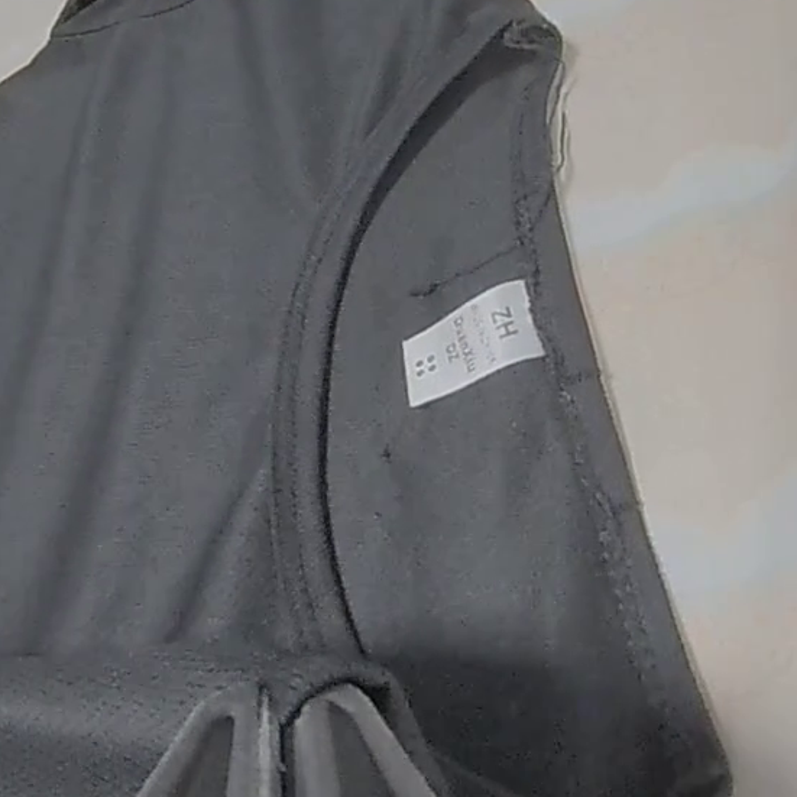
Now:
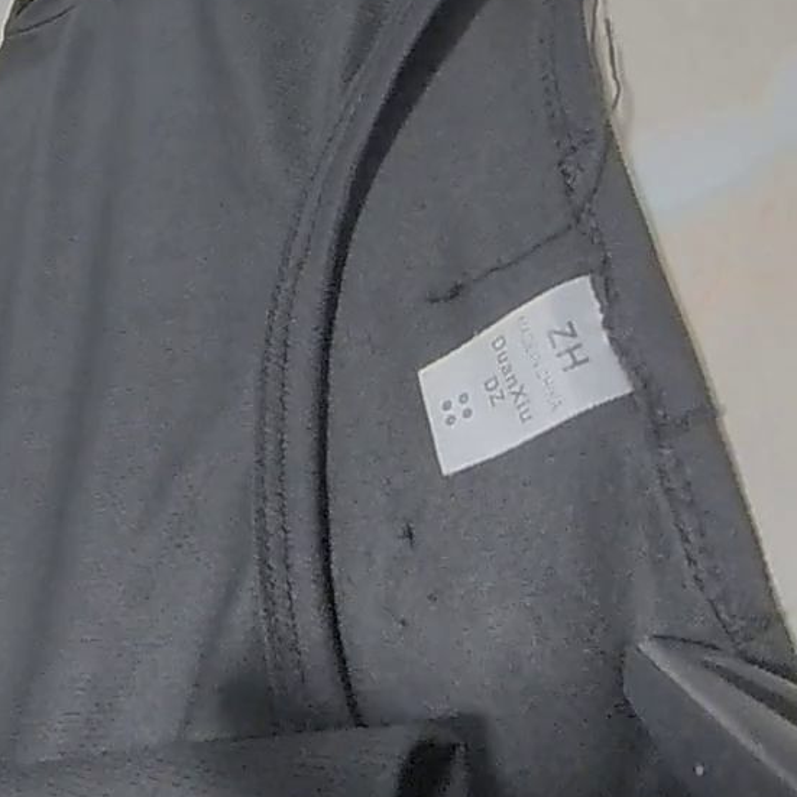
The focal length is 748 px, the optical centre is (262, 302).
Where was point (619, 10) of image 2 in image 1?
[573, 107]
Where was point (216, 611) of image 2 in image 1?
[234, 504]
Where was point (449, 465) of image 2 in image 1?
[416, 401]
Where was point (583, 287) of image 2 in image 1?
[519, 286]
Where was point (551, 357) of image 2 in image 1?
[492, 330]
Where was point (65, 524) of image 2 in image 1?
[101, 443]
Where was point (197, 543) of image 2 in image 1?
[221, 455]
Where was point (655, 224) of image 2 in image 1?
[576, 259]
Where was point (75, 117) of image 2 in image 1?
[121, 120]
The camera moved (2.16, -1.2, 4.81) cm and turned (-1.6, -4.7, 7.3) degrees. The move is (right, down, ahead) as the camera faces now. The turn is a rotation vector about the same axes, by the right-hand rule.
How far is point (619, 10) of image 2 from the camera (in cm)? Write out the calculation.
Match in image 1: (573, 107)
Lens distortion: too large to triangulate
Depth by eye ~ 12.3 cm
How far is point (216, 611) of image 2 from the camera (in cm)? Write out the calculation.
Match in image 1: (234, 504)
Lens distortion: too large to triangulate
Depth by eye ~ 12.6 cm
